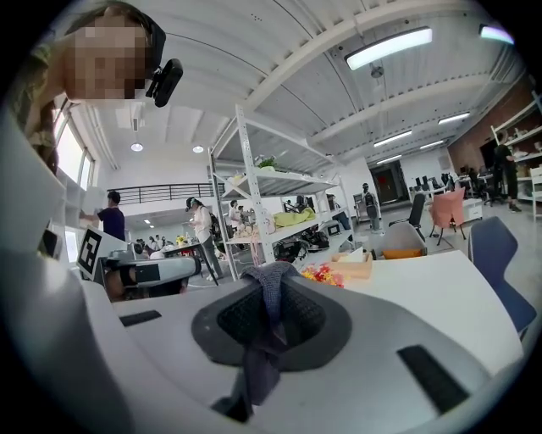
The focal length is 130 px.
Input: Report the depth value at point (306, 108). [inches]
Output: 76.3
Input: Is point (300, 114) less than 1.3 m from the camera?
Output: Nope.
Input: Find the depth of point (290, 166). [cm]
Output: 195.4
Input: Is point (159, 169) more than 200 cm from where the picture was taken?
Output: Yep.
